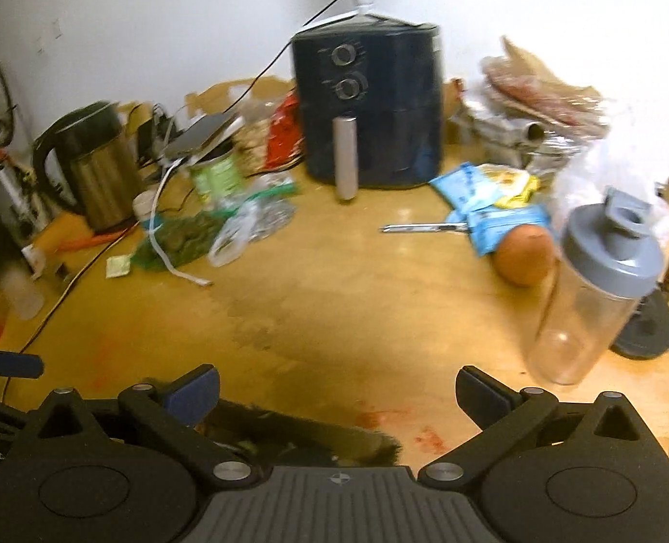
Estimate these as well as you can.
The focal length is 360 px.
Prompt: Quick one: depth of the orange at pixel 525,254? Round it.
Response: 39 centimeters.

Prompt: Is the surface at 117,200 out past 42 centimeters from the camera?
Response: Yes.

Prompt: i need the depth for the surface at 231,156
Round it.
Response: 61 centimeters.

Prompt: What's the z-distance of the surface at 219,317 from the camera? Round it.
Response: 44 centimeters.

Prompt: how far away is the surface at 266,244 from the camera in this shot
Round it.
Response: 55 centimeters.

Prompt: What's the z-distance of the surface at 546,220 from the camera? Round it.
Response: 46 centimeters.

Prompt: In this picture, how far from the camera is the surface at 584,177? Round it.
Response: 37 centimeters.

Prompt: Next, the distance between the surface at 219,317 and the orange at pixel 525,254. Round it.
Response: 39 centimeters.

